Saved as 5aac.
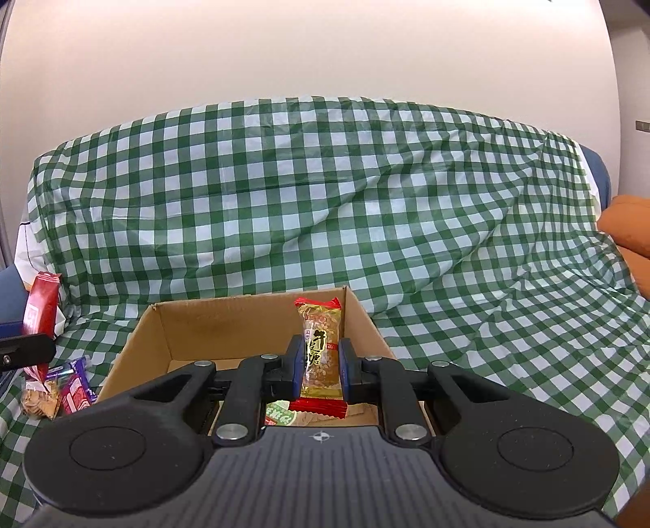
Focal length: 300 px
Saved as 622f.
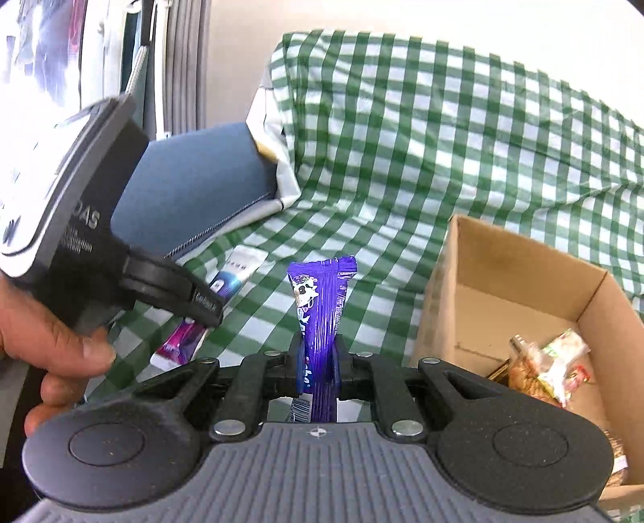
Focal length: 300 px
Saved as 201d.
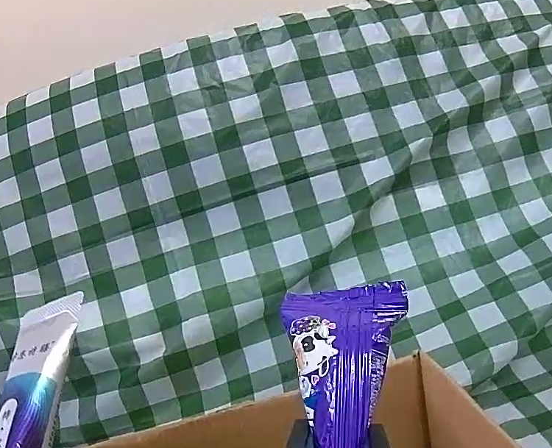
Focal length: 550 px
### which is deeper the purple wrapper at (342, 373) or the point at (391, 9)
point at (391, 9)

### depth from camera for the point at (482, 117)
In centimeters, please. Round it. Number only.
66

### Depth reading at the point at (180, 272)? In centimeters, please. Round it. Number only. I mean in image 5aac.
58

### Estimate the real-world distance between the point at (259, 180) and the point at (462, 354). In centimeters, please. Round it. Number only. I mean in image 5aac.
51

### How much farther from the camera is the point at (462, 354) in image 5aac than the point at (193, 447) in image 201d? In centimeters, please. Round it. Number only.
7

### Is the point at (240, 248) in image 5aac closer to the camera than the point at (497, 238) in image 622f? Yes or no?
No

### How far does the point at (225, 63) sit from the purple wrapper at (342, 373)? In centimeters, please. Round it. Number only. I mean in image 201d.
58

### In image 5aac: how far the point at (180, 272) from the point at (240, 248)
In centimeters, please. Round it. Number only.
14

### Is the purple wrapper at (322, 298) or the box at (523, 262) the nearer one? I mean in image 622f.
purple wrapper

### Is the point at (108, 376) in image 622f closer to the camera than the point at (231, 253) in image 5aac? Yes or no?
Yes

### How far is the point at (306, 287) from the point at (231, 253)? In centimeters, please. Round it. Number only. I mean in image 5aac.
16

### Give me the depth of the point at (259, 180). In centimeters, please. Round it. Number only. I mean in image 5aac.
60

